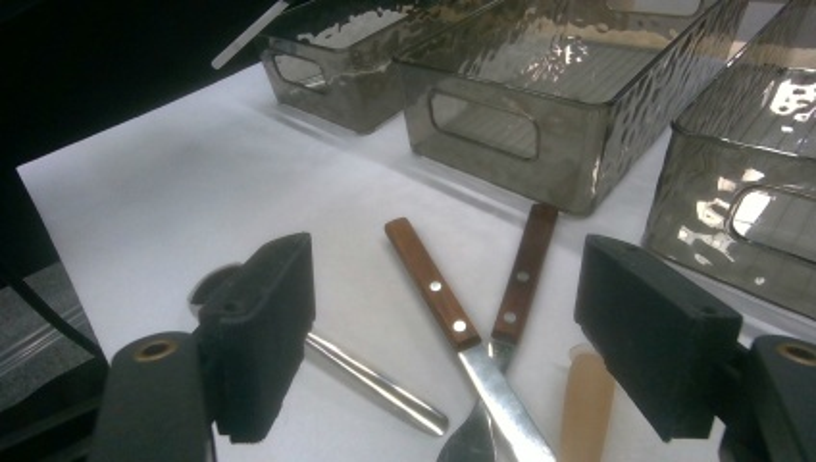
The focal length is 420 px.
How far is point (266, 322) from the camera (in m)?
0.070
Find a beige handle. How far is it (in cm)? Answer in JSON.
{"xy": [589, 382], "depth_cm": 16.8}
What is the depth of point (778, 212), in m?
0.233
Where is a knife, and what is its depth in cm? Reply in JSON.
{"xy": [503, 414], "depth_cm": 17.4}
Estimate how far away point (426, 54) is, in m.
0.309
